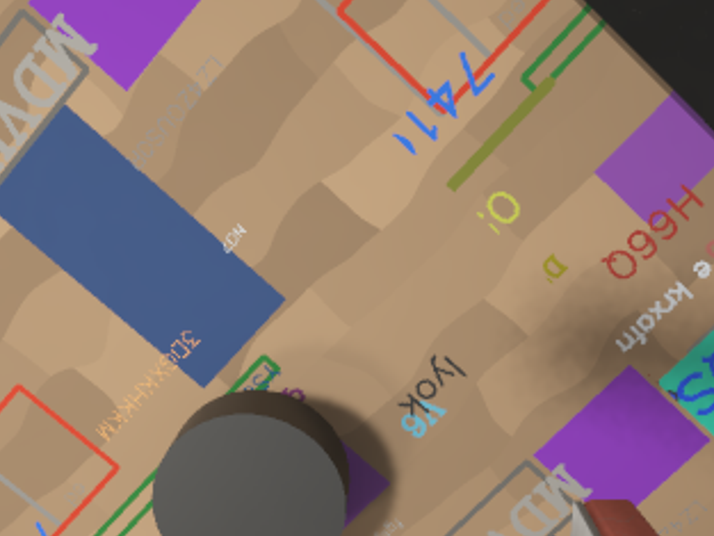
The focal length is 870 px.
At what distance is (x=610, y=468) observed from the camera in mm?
260

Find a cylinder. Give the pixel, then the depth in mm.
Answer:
(252,491), 245 mm

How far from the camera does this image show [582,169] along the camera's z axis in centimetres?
24.3

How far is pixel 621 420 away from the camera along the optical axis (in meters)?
0.257

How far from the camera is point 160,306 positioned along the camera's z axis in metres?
0.256

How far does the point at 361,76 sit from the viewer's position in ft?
0.789

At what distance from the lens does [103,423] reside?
264mm
